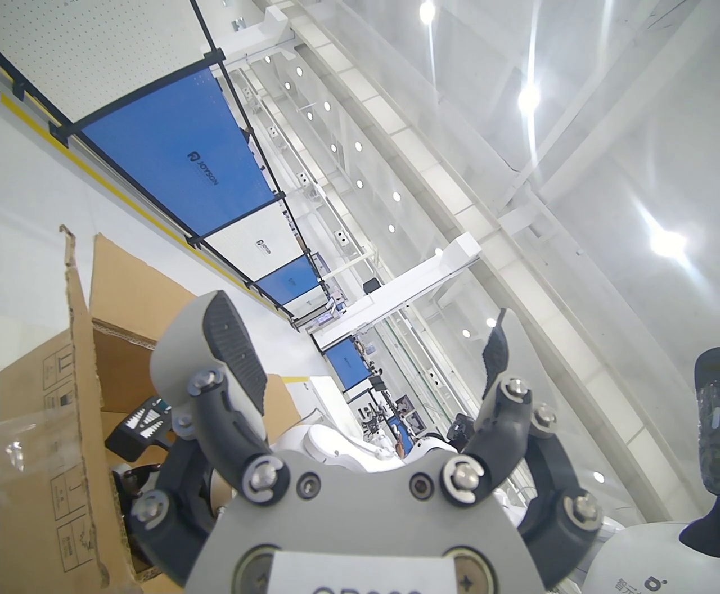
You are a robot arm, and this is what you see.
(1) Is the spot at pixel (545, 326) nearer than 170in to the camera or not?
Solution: nope
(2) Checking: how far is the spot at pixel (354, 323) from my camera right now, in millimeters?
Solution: I'd say 7799mm.
